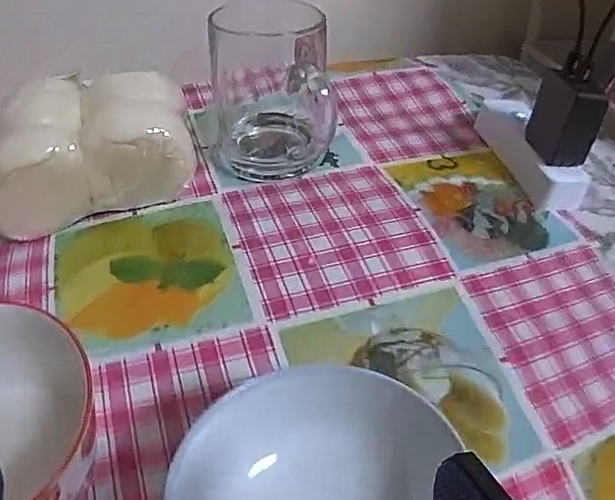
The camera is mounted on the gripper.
Locate a power strip and estimate the distance from the camera (mm). Not visible? Then just say "missing".
Answer:
(531, 163), 382 millimeters
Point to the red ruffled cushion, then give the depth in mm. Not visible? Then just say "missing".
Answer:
missing
How far away does the spot at pixel (256, 112) sit from the point where this was shot in mm?
Answer:
351 millimeters.
